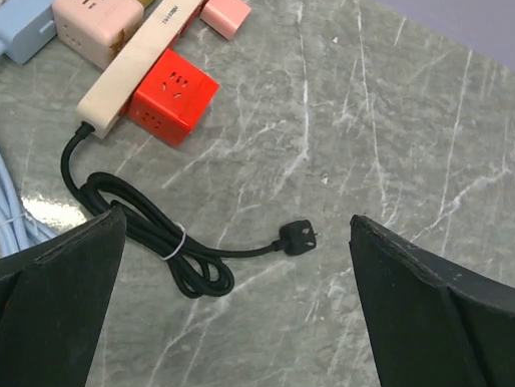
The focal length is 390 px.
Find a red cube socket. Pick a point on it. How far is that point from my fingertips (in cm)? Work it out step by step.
Where the fingertips would meet: pixel (236, 221), depth ≈ 14.9 cm
Red cube socket: pixel (171, 97), depth ≈ 34.8 cm
Ahead = object depth - fingertip depth = 34.8 - 14.9 = 19.9 cm
Right of the fingertips ≈ -6.5 cm
Down from the fingertips ≈ -8.6 cm
Total distance = sqrt(ahead^2 + right^2 + down^2) = sqrt(19.9^2 + (-6.5)^2 + (-8.6)^2) = 22.6 cm
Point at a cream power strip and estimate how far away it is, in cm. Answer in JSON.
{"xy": [157, 31], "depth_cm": 36.3}
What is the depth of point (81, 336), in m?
0.114
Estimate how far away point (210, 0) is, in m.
0.419
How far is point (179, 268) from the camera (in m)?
0.365
